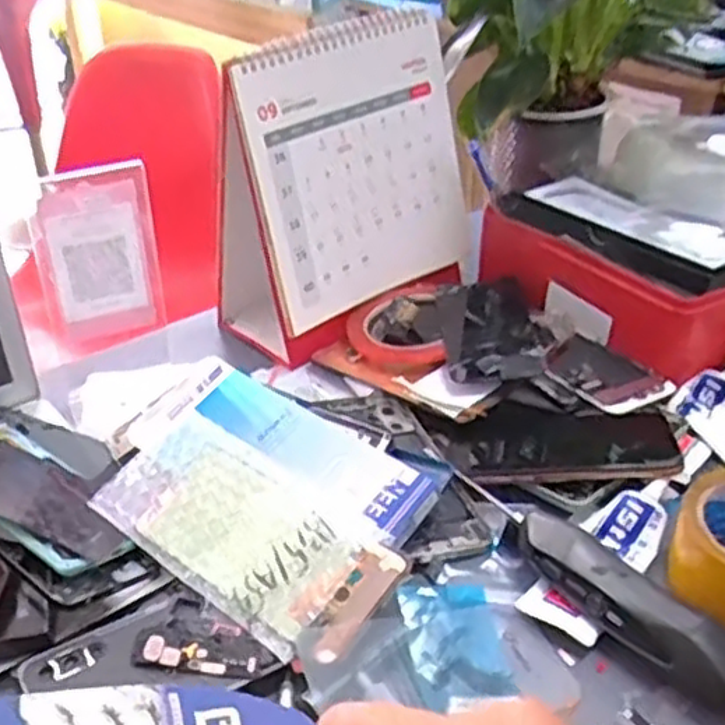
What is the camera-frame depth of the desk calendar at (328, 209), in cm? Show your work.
Edge pixels: (337, 21), (337, 340)
Real size across the line of sight ≈ 25.8 cm
Size in the image = 340 - 21 = 319 px
Focal length ≈ 880 px
Depth = focal length × real size / size in the image = 880 × 25.8 / 319 = 71.2 cm
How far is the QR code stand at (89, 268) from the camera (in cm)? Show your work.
Edge pixels: (81, 168), (112, 344)
Real size across the line of sight ≈ 12.3 cm
Size in the image = √((112 - 81)² + (344 - 168)²) = 179 px
Depth = focal length × real size / size in the image = 880 × 12.3 / 179 = 60.5 cm
